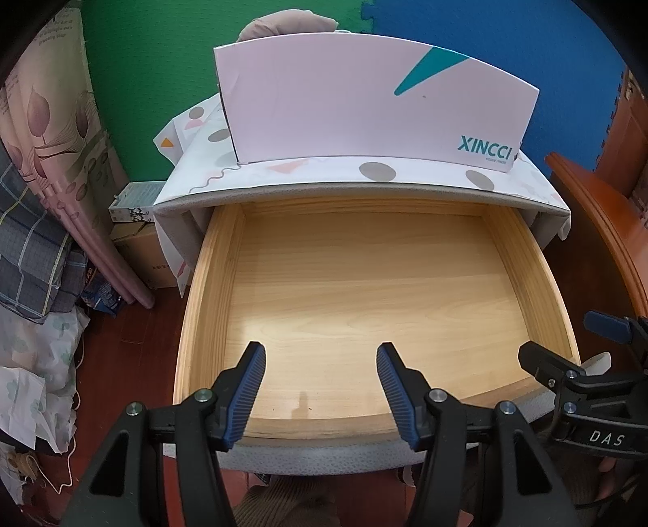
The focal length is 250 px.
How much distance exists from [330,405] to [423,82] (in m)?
0.312

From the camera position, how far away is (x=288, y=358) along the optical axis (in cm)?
26.1

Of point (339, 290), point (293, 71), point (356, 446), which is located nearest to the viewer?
point (356, 446)

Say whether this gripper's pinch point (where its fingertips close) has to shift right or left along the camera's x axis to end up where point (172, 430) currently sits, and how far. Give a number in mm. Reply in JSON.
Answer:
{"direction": "left", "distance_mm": 46}

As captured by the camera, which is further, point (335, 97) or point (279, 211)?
point (279, 211)

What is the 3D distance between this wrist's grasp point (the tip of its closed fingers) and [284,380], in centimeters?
14.2

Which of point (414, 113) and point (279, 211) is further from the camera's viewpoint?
point (279, 211)

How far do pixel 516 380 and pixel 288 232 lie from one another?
378 mm

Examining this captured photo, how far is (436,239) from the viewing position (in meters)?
0.344

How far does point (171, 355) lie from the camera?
1.909 ft

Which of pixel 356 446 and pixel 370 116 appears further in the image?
pixel 370 116

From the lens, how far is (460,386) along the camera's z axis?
235 millimetres

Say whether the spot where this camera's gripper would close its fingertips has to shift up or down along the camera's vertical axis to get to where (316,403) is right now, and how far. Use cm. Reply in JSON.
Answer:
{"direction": "down", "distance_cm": 9.2}

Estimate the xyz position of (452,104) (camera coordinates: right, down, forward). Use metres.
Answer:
(0.116, -0.154, 0.156)

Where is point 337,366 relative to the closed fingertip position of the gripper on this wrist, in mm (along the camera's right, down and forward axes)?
(18, 58, 126)

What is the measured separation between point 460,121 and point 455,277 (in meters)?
0.210

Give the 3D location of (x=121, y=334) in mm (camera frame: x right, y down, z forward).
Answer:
(-655, 181, 608)

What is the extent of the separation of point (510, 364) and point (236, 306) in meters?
0.362

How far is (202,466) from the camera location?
4.2 centimetres

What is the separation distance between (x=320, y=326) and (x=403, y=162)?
0.643 feet

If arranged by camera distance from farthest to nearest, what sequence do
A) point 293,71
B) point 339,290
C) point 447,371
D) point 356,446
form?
point 339,290
point 447,371
point 293,71
point 356,446

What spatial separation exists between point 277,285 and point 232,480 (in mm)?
500

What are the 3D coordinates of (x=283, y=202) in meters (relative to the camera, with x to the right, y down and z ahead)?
(-0.054, -0.111, 0.347)

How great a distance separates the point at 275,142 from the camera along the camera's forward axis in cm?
19.5

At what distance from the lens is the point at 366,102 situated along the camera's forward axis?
165 mm

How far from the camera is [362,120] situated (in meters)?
0.179

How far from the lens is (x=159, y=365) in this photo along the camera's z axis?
0.565 metres
